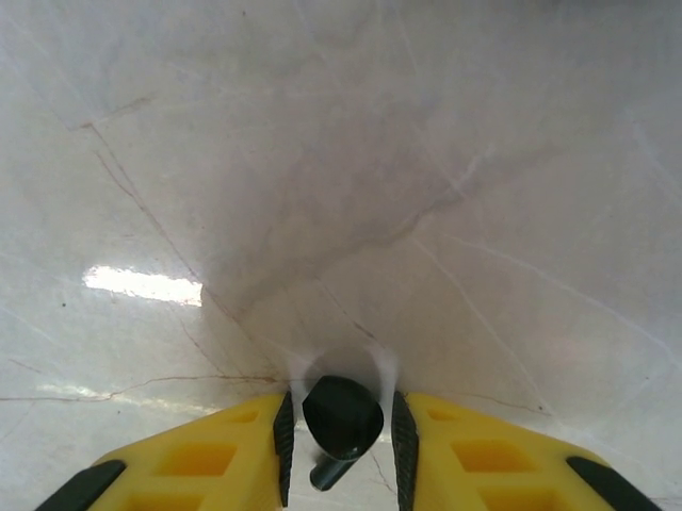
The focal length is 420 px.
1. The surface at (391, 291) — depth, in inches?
3.1 inches
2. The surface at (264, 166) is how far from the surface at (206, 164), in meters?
0.010 meters
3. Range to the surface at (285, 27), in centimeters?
6.0 centimeters
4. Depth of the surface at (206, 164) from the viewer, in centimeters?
6.9 centimeters
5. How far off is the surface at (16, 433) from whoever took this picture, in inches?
3.8 inches
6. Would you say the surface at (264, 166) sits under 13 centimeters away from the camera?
Yep
